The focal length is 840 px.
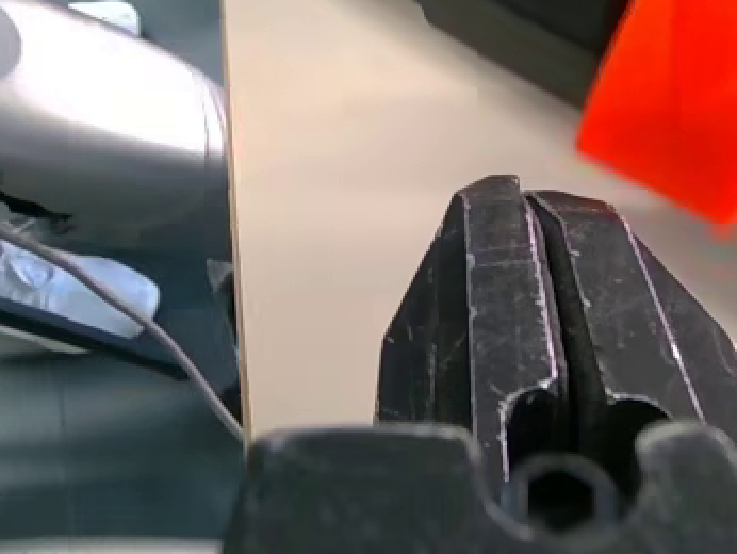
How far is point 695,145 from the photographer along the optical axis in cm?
12.8

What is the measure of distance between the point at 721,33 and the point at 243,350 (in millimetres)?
96

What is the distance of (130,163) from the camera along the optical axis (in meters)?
0.37

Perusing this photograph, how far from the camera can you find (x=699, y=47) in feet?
0.39

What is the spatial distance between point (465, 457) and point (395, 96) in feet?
0.40

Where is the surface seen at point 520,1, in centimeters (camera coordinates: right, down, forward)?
(2.7, -4.9, 14.3)

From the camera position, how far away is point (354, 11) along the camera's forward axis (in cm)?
17.6

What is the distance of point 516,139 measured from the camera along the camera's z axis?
6.35 inches

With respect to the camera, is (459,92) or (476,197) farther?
(459,92)

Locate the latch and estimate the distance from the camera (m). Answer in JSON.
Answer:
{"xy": [718, 77], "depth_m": 0.120}

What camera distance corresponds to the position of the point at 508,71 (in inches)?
6.60

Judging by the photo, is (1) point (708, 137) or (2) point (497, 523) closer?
(2) point (497, 523)

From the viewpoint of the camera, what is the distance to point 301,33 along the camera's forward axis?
0.17 m

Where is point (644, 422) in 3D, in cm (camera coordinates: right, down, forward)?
(2.0, 1.1, 6.2)

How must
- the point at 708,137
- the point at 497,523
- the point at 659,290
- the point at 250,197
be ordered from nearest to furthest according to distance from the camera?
the point at 497,523 → the point at 659,290 → the point at 708,137 → the point at 250,197

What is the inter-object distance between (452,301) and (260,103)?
108 mm

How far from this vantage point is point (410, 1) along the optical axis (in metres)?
0.18

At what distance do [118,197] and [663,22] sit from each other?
11.83 inches
